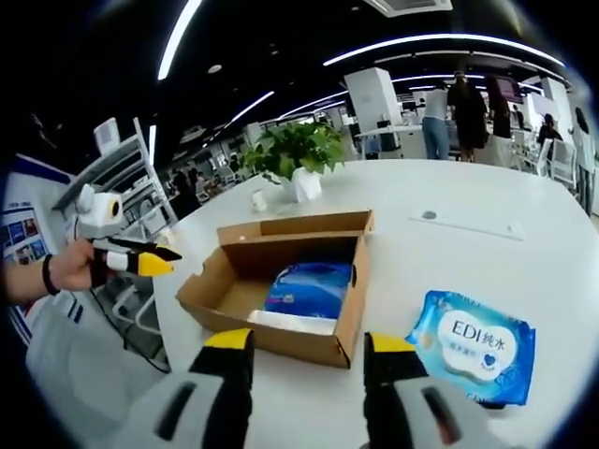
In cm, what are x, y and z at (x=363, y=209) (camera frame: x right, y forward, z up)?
(15.7, 53.3, 8.8)

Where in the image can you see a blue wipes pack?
(473, 345)

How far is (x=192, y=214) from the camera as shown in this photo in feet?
4.53

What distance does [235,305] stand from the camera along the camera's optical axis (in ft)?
1.14

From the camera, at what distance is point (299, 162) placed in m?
0.61

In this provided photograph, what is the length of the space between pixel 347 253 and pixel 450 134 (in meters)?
2.90

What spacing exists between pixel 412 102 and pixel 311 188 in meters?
6.09

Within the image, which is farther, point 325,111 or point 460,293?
point 325,111

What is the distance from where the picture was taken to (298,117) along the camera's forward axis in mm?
5458

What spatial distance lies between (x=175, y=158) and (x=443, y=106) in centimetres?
667.6

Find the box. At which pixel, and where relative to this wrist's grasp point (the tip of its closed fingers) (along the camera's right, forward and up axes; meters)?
(351, 309), offset (0.034, 0.065, -0.016)

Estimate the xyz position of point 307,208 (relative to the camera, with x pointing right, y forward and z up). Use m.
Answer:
(0.000, 0.660, 0.109)

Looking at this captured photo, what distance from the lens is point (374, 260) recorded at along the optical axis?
34.7cm

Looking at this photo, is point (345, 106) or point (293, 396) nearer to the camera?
point (293, 396)

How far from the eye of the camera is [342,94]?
4.85 m

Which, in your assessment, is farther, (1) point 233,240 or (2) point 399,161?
(2) point 399,161

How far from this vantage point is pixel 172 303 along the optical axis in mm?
417

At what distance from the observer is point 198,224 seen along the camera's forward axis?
1010mm

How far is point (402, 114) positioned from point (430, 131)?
355.7cm
